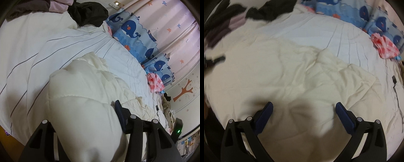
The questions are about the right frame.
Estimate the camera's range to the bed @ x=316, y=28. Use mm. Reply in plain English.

In this image, the depth of the bed @ x=316, y=28 is roughly 434 mm.

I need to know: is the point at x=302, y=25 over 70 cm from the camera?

no

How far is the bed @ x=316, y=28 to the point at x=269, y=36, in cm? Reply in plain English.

A straight line from the bed @ x=316, y=28 to the point at x=269, y=36 would be 31.4 cm long.

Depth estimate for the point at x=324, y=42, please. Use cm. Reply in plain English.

Along the camera's viewing axis, the point at x=324, y=42 is 32.9 cm out.

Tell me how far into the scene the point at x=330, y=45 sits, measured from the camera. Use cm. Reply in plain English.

The point at x=330, y=45 appears at a camera distance of 31.7 cm.

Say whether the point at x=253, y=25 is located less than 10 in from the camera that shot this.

no

